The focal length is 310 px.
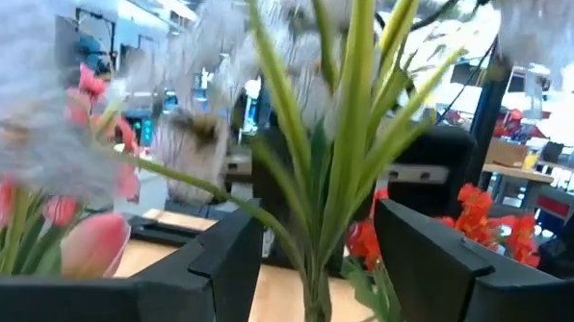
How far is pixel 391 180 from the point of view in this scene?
19.8 cm

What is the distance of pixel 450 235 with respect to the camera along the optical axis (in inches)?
2.96

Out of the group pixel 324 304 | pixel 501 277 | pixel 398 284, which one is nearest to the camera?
pixel 501 277

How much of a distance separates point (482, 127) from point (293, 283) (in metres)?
0.53

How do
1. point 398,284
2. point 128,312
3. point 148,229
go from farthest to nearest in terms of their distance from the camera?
point 148,229, point 398,284, point 128,312

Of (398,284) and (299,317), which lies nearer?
(398,284)

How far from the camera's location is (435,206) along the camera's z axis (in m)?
0.20

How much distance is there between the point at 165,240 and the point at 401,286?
75.8 centimetres

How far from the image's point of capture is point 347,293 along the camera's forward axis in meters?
0.68

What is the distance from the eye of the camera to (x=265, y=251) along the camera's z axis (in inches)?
29.39

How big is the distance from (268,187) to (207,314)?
12.5 centimetres

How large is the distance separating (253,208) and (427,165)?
136 mm

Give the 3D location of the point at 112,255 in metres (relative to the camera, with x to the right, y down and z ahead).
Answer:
(-0.098, 0.053, 0.175)

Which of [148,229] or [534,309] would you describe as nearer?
[534,309]

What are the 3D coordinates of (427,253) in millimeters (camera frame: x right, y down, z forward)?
(33, 22, 73)

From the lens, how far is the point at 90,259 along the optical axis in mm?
163

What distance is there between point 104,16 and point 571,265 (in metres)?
4.40

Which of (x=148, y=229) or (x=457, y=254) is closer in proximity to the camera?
(x=457, y=254)

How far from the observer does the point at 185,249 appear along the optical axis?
0.07 metres

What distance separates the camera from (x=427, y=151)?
187mm

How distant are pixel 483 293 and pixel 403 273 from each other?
1.25 inches

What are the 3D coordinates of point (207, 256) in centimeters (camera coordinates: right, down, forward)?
(-1.7, 2.0, 6.6)

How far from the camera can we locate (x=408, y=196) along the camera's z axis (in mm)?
203
